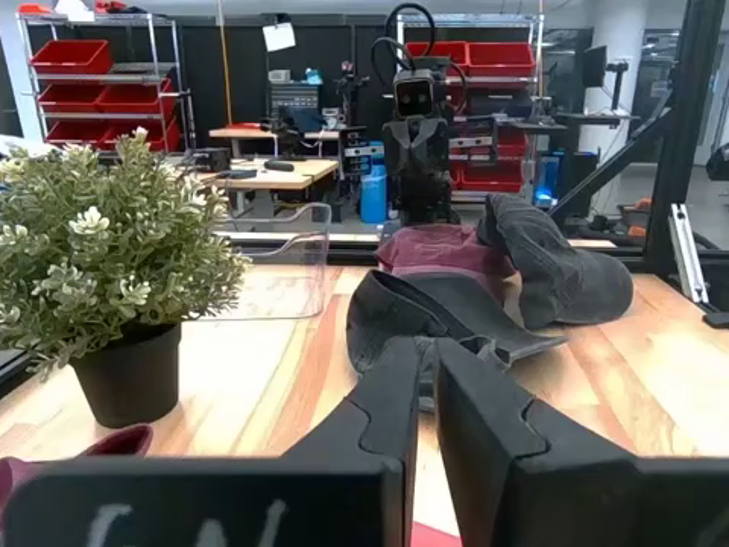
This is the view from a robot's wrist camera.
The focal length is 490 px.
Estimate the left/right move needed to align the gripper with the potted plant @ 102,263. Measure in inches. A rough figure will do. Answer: I'd say 7 inches to the left.
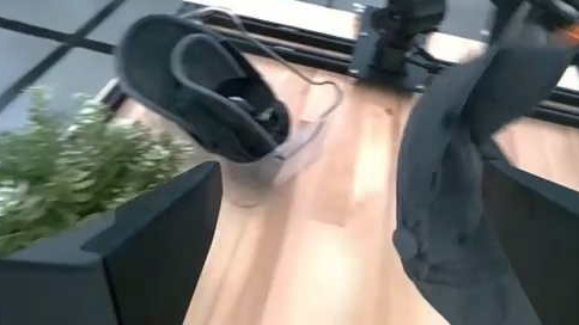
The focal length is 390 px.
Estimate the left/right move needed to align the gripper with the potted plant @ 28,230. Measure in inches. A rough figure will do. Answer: I'd say 7 inches to the left.
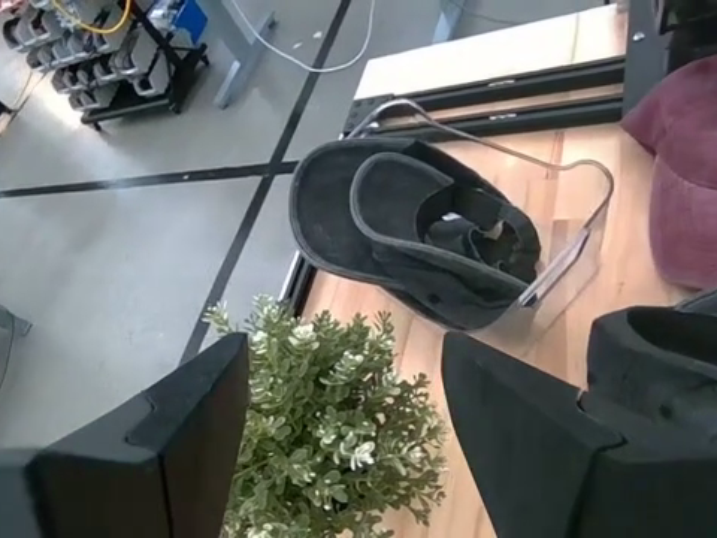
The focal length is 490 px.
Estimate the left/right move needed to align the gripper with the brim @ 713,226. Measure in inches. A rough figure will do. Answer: I'd say 12 inches to the right.
